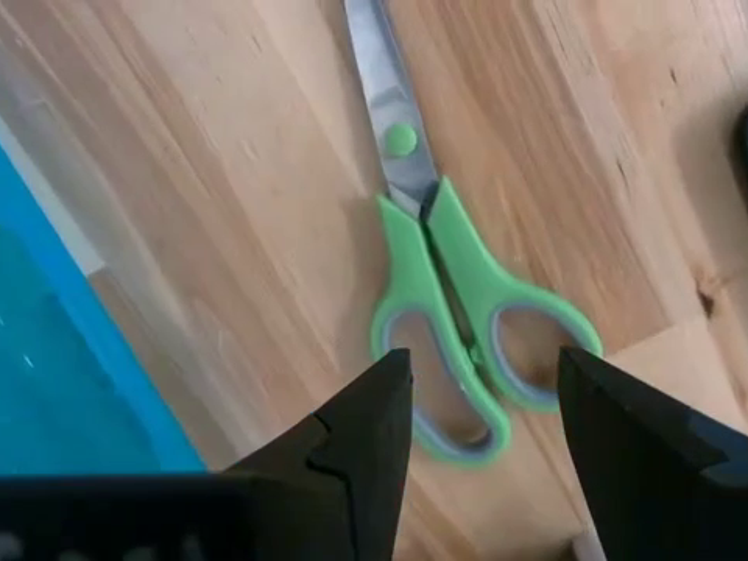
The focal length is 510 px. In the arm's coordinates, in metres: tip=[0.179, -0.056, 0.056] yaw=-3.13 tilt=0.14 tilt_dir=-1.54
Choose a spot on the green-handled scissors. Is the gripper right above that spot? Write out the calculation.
Green-handled scissors: at (423, 211)
Going straight down, the gripper lands at: (475, 293)
Offset right in the picture ≈ -0.018 m
Offset up in the picture ≈ 0.028 m
Picture right, in the arm's axes = (cos(yaw), sin(yaw)) = (cos(-3.13), sin(-3.13)) = (-1.000, -0.012)
Picture up, in the arm's axes = (-sin(yaw), cos(yaw)) = (0.012, -1.000)
Move = offset right × picture right + offset up × picture up = -0.018 × (-1.000, -0.012) + 0.028 × (0.012, -1.000) = (0.018, -0.028) m
Target = tip + move = (0.179, -0.056) + (0.018, -0.028) = (0.197, -0.084) m
Length of the move = √(0.018² + (-0.028)²) = 0.033 m
Lined up (within 0.02 m)? 0.033 ≥ 0.02, so no
